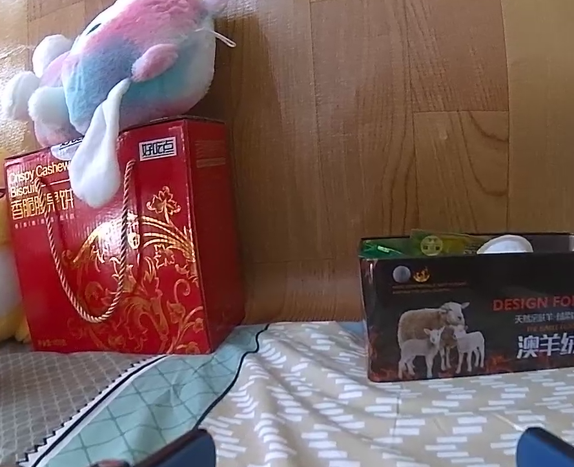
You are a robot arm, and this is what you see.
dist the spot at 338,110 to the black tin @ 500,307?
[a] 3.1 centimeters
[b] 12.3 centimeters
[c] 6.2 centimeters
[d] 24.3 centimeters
d
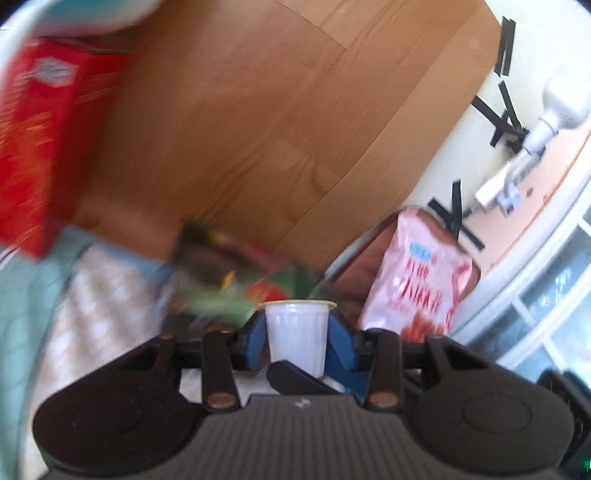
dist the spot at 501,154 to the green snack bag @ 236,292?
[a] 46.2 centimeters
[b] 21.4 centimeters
a
